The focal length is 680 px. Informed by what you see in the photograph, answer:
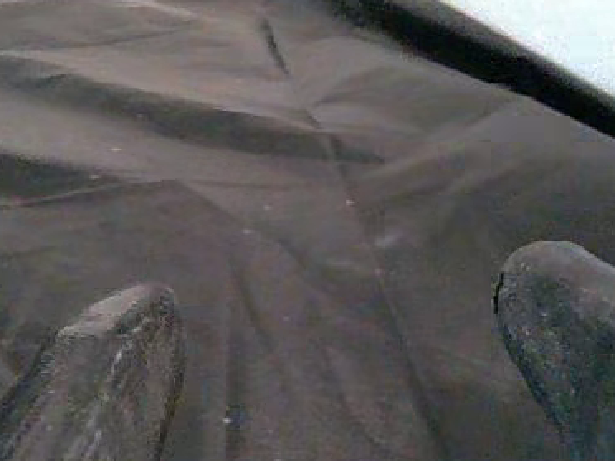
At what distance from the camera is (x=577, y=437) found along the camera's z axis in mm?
81

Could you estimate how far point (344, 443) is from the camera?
0.14 m

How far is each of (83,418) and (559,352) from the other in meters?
0.06

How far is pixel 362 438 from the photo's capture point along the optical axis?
14.1 centimetres

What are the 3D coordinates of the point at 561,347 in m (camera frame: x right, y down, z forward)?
(0.032, 0.015, 0.086)

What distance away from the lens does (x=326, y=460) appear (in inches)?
5.36

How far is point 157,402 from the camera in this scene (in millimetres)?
86

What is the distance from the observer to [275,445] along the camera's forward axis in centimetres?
13.9

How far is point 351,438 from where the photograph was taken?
0.14m

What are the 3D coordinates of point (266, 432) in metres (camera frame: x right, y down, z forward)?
(-0.009, 0.042, 0.141)

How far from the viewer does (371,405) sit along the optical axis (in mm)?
148

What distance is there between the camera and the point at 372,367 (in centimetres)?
15.7

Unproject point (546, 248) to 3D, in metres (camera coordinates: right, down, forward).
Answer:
(0.033, 0.002, 0.094)
